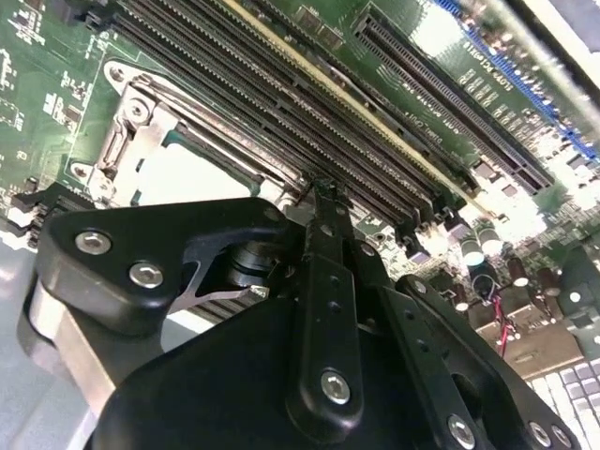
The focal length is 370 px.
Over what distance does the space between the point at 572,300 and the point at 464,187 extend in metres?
0.074

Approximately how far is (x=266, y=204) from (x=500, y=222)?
0.104m

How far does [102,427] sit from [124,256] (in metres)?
0.031

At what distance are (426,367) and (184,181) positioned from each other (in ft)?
0.386

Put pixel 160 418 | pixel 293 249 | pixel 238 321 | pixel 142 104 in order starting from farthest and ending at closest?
pixel 142 104, pixel 293 249, pixel 238 321, pixel 160 418

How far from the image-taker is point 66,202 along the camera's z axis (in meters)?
0.179

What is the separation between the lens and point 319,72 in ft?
0.406

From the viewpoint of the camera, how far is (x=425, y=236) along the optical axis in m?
0.147

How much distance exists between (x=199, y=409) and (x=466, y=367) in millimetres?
71

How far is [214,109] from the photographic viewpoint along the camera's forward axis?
0.138m

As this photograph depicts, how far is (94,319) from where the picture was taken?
0.067 meters

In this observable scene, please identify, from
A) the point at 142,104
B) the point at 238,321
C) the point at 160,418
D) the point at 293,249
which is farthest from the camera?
the point at 142,104

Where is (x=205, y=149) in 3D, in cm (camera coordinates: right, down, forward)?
(-3.7, -3.0, 14.9)

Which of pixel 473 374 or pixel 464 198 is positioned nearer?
pixel 473 374

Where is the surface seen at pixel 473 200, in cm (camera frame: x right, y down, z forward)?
(6.9, -0.9, 14.6)

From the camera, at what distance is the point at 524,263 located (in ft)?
0.553

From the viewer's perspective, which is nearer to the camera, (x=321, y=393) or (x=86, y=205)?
(x=321, y=393)

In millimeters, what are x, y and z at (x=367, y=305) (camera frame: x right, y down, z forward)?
(19, 22, 101)

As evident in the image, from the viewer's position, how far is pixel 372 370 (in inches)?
3.08

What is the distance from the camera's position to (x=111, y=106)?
0.145 m

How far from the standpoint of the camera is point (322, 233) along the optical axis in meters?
0.115

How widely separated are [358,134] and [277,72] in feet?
0.119
